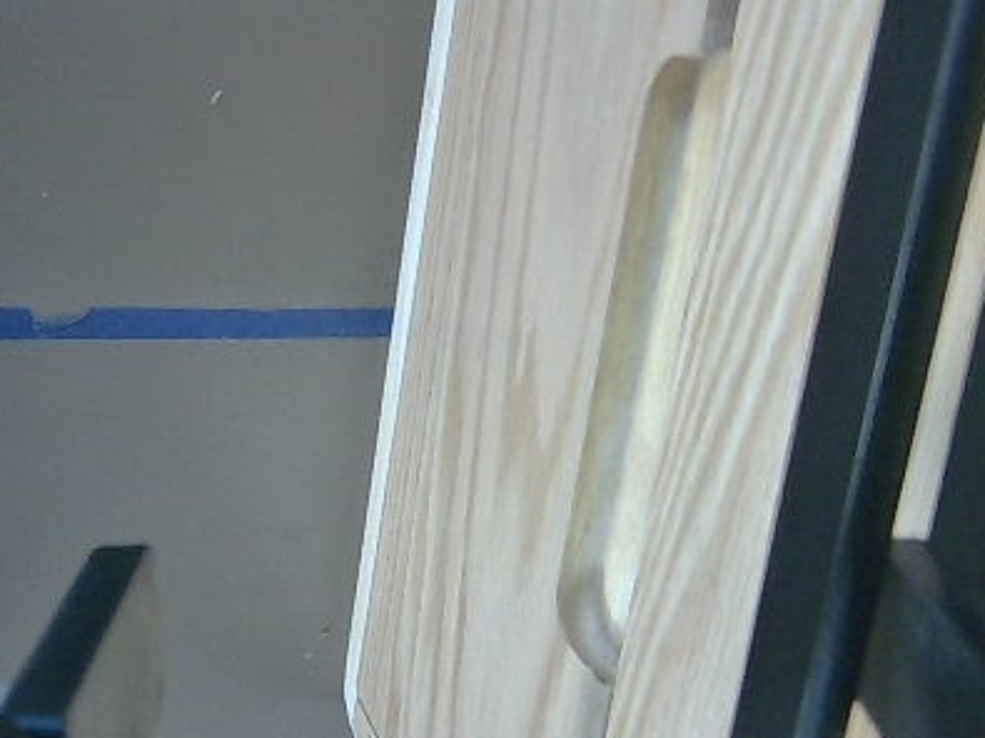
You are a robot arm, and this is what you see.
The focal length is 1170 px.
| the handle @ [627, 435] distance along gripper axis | 10 centimetres |
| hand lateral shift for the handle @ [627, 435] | right by 3 centimetres |
